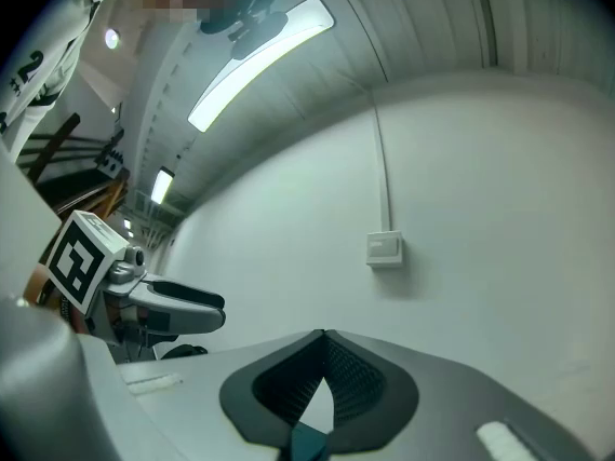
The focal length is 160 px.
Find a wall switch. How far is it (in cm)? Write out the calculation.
Pixel: (385, 247)
Edge pixels: (384, 232), (384, 267)
Apparent span = 267 − 232 = 35 px
Physical span ≈ 8.4 cm
Distance = focal length × physical span ÷ apparent span = 160 × 8.4 ÷ 35 = 38.4 cm
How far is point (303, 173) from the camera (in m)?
0.75
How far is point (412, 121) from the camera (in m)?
0.53
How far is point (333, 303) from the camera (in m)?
0.43
